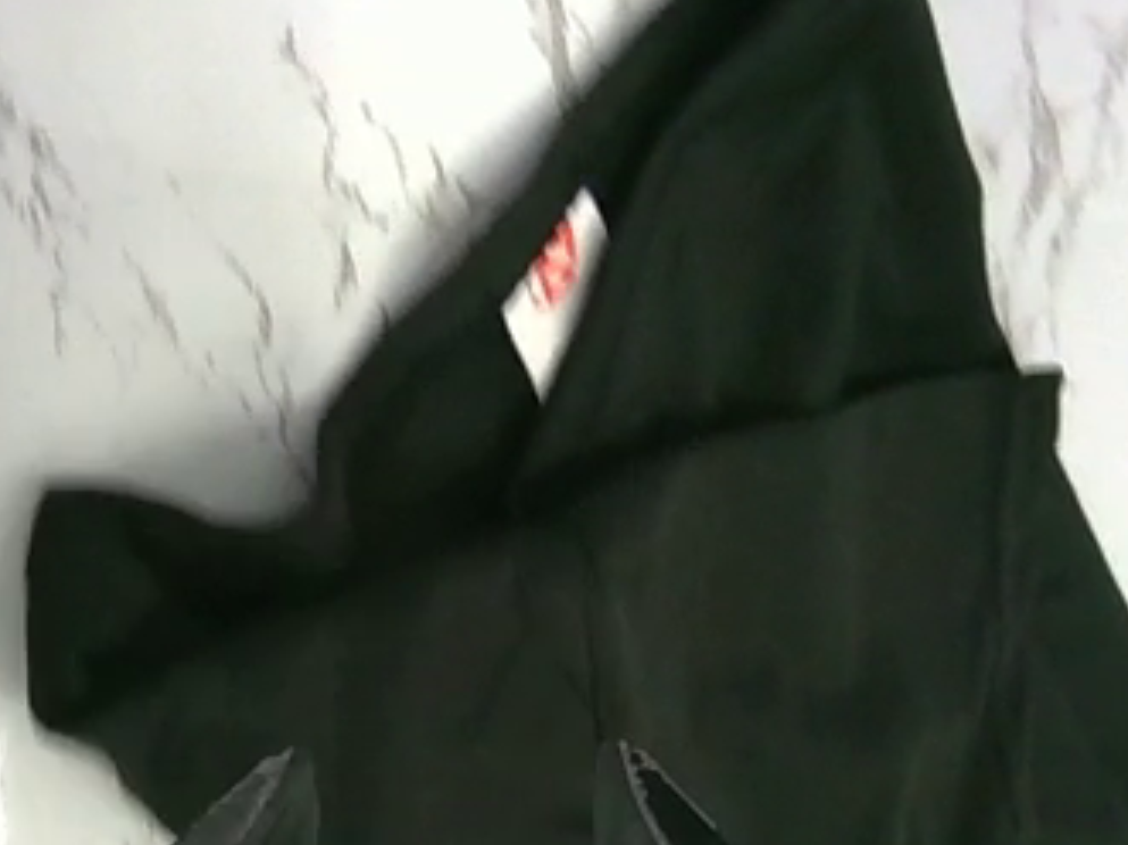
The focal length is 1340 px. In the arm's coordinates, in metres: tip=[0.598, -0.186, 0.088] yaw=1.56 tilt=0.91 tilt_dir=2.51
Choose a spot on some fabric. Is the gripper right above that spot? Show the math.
Fabric: pixel (778, 550)
Where the gripper would land: (214, 688)
Offset right in the picture ≈ 0.124 m
Offset up in the picture ≈ 0.010 m
Picture right, in the arm's axes = (cos(yaw), sin(yaw)) = (cos(1.56), sin(1.56)) = (0.011, 1.000)
Picture up, in the arm's axes = (-sin(yaw), cos(yaw)) = (-1.000, 0.011)
Move = offset right × picture right + offset up × picture up = 0.124 × (0.011, 1.000) + 0.010 × (-1.000, 0.011) = (-0.009, 0.124) m
New position = tip + move = (0.598, -0.186) + (-0.009, 0.124) = (0.589, -0.062) m
Length of the move = √((-0.009)² + 0.124²) = 0.124 m
Lined up (within 0.02 m)? 0.124 ≥ 0.02, so no
